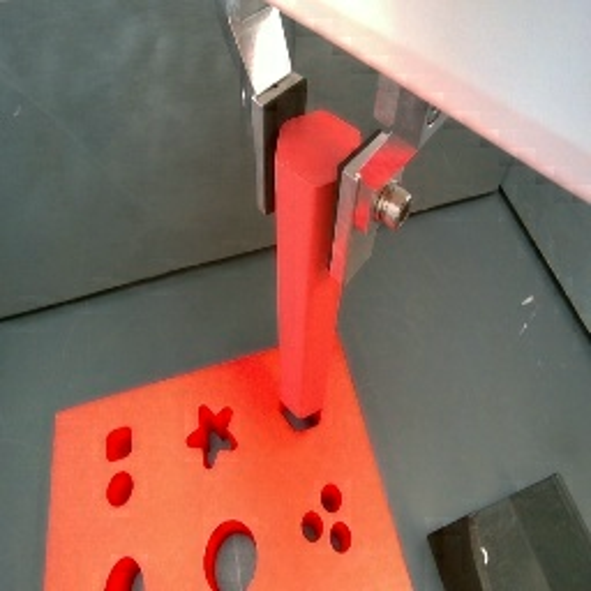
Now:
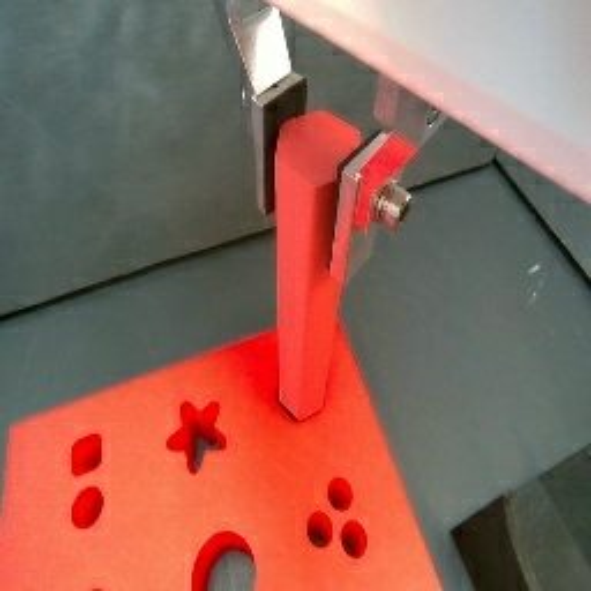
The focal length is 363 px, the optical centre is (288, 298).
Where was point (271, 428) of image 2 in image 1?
[275, 435]
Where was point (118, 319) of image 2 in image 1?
[144, 318]
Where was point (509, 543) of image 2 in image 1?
[471, 555]
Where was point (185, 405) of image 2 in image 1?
[203, 408]
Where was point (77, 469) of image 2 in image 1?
[111, 456]
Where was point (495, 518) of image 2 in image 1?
[459, 534]
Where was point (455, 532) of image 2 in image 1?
[431, 537]
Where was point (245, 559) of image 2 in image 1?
[249, 543]
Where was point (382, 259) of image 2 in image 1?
[385, 280]
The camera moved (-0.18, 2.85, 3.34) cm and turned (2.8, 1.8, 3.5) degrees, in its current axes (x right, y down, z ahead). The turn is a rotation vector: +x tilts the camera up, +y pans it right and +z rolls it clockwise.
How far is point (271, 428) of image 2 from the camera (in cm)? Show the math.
Match in image 1: (275, 435)
Lens distortion: small, but non-square pixels can throw off triangulation
Estimated depth ~ 23.5 cm
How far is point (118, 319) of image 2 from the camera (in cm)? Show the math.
Match in image 1: (144, 318)
Lens distortion: small
With the camera's turn undone = (144, 318) rotated by (-2.8, -1.8, -3.5) degrees = (132, 346)
Shift in y = 346 - 319 = 27 px
Pixels from centre = 346 - 298 = 48 px
Depth = (focal length * move down - pixels from centre * move ahead) / shift = (363 * 2.85 - 48 * 3.34) / 27 = (1034.55 - 160.32) / 27 = 874.23 / 27 = 32.4 cm
